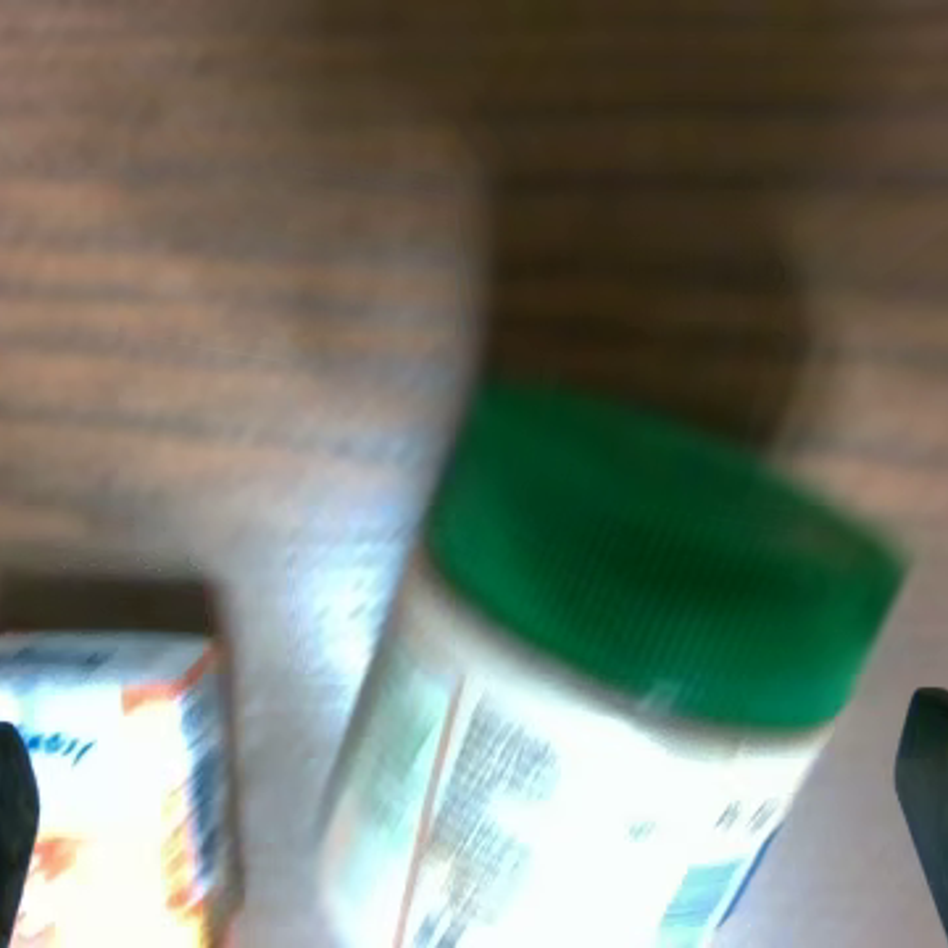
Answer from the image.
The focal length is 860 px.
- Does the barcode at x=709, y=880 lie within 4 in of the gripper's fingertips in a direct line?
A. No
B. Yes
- B
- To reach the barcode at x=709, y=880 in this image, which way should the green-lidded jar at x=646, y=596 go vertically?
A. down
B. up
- A
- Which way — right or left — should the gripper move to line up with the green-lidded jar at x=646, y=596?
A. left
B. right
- B
